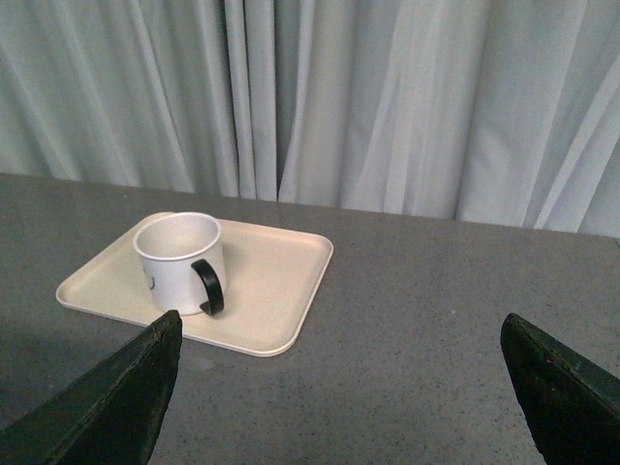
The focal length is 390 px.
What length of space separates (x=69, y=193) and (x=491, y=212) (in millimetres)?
753

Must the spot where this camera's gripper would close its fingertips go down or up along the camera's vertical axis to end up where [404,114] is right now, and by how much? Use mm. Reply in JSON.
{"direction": "up", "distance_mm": 191}

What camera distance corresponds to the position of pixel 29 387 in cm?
36.3

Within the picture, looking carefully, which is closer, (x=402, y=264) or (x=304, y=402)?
(x=304, y=402)

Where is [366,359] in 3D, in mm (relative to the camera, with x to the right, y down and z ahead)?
(56, 123, 386)

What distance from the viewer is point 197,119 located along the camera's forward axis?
647mm

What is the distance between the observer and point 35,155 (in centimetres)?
79.4

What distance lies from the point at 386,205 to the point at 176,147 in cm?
37.1

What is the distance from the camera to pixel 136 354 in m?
0.08

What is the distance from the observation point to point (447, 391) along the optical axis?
1.163ft

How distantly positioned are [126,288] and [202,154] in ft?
0.96

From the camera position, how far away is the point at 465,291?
0.47 m

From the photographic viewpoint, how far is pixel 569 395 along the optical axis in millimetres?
76

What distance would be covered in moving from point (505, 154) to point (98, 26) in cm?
64.1

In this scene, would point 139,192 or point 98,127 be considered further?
point 139,192

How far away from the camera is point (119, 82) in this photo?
0.65m

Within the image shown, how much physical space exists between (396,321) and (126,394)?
0.39 meters

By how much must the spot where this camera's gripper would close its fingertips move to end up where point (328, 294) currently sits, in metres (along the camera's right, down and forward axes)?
(0.015, 0.047, 0.373)

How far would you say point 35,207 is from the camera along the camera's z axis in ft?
2.23

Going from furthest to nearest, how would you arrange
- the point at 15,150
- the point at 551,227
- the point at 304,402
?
the point at 15,150 → the point at 551,227 → the point at 304,402

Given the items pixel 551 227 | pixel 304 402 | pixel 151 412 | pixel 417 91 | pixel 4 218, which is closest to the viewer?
pixel 151 412

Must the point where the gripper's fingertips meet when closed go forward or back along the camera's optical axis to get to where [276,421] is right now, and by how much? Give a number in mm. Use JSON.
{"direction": "forward", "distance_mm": 230}

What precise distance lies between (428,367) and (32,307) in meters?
0.46

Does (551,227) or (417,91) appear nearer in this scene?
(417,91)

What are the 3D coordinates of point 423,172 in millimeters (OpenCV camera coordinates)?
(174, -98, 591)

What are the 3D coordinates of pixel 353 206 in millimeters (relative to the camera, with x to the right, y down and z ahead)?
(72, -51, 648)

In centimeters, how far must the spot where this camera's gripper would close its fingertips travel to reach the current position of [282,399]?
28.1
